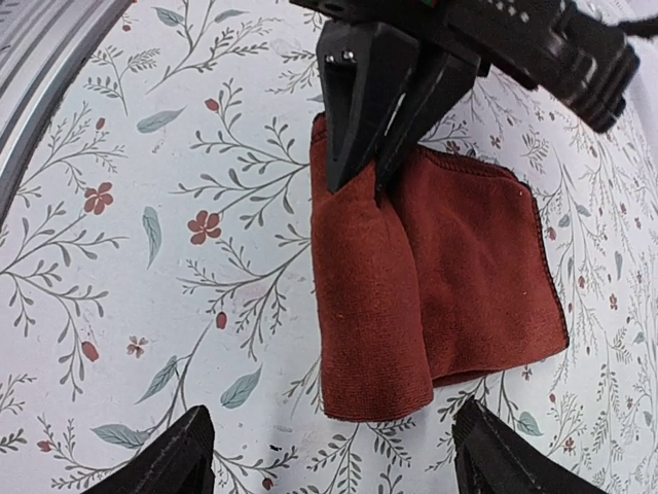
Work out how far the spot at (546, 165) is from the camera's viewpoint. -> 26.9 cm
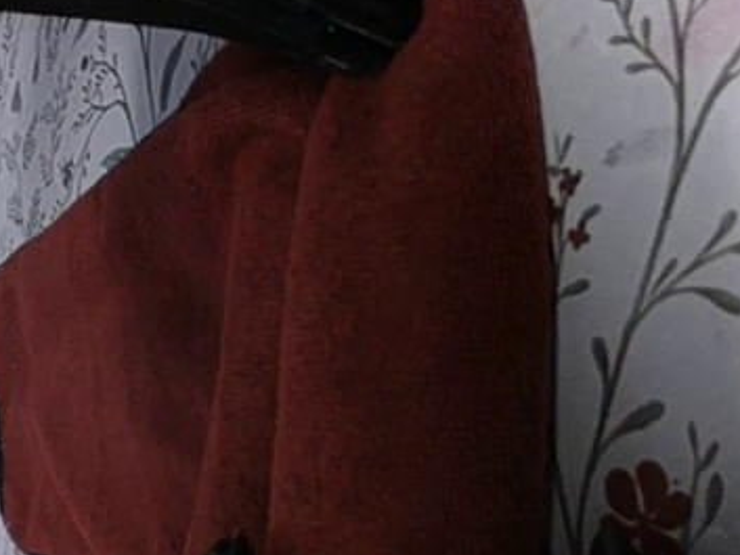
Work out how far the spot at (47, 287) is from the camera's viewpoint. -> 23.5 cm
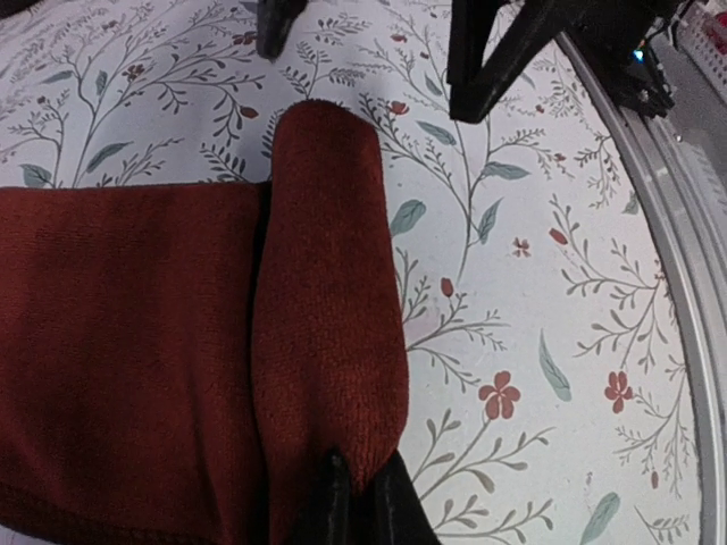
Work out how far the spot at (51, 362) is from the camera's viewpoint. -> 10.3 cm
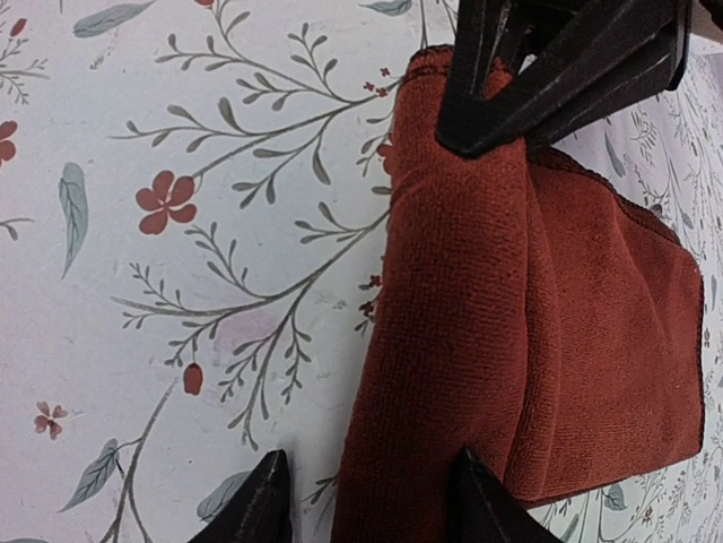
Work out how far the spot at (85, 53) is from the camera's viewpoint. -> 8.7 cm
